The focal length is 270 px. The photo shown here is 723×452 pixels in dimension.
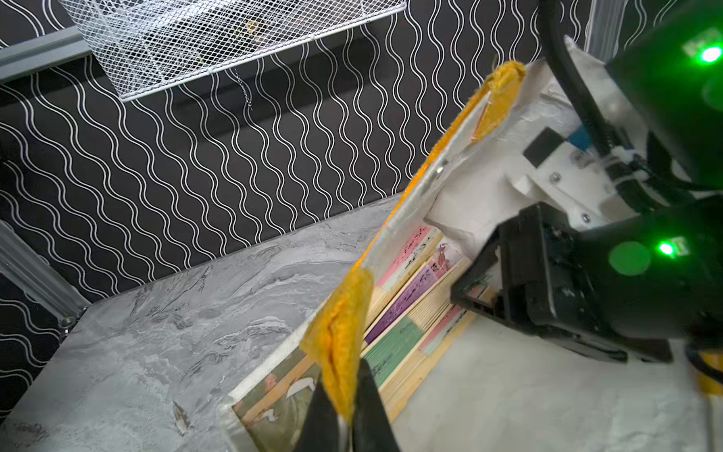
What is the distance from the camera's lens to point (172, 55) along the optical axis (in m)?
0.304

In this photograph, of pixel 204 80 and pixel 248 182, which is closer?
pixel 204 80

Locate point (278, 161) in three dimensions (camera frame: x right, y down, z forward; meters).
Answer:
(-0.166, -0.121, 0.524)

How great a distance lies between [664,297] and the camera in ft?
0.402

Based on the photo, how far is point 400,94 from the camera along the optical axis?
51.9 centimetres

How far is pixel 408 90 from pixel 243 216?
409mm

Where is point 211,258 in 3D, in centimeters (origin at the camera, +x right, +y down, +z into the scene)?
(-33.2, 6.7, 58.4)

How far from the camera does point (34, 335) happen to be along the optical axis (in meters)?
0.468

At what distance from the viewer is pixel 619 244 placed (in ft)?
0.446

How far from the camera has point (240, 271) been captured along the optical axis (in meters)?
0.497

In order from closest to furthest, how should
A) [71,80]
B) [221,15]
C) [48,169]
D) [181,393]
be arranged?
[221,15], [181,393], [71,80], [48,169]

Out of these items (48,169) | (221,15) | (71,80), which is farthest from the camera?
(48,169)

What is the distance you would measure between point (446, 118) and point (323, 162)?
0.883 feet

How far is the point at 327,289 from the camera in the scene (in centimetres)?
41.6

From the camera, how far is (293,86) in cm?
47.4

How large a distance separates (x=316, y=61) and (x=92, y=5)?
0.952ft

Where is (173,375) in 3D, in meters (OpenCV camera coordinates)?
(-0.254, 0.188, 0.358)

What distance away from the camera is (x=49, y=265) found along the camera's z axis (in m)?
0.505

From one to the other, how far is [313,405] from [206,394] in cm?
34.8

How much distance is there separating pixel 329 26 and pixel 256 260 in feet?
1.260

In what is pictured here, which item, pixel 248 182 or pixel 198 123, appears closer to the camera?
pixel 198 123

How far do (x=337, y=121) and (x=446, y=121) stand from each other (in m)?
0.230
